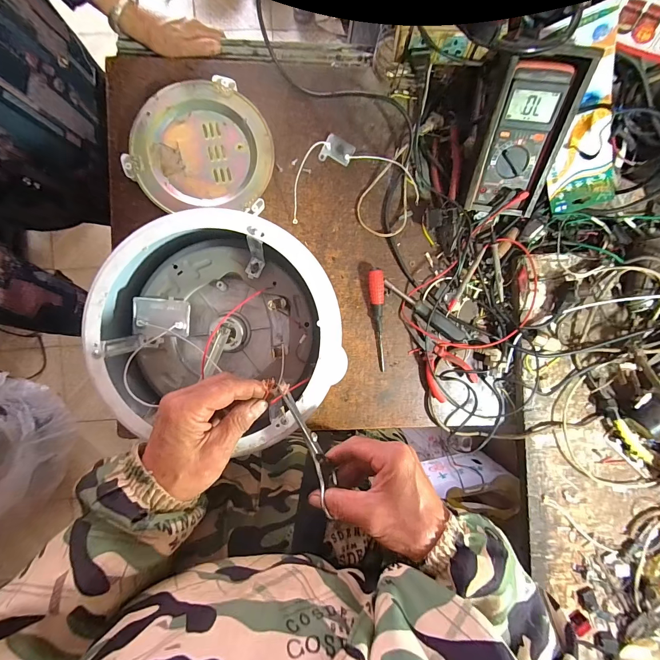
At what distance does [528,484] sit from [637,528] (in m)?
0.198

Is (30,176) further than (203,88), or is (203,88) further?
(203,88)

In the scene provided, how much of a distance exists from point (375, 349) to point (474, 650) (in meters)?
0.375

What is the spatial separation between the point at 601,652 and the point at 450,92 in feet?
3.099

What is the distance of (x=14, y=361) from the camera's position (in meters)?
1.119

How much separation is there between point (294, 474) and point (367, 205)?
1.352 ft

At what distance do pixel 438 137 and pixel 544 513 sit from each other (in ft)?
2.059

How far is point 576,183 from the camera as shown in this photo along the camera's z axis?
50.6 centimetres

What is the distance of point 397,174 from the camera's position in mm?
536

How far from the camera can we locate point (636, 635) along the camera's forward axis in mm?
529

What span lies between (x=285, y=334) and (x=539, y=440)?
17.68 inches

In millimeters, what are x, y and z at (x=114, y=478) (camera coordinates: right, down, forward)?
(-174, 120, 266)

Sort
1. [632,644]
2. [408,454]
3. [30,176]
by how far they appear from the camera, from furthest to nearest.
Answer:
1. [632,644]
2. [30,176]
3. [408,454]

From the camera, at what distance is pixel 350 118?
1.744 ft

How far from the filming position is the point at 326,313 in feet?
1.149

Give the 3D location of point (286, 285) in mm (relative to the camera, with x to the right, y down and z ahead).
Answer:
(-51, -53, 388)

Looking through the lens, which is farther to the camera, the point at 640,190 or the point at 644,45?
the point at 640,190

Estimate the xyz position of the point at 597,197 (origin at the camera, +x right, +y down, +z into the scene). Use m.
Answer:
(0.411, -0.204, 0.506)

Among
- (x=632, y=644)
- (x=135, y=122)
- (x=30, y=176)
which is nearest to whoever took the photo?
(x=30, y=176)

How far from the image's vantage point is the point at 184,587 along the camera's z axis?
242 millimetres

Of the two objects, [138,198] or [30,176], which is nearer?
[30,176]

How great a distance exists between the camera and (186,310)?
0.374m

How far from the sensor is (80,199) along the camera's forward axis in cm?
49.3
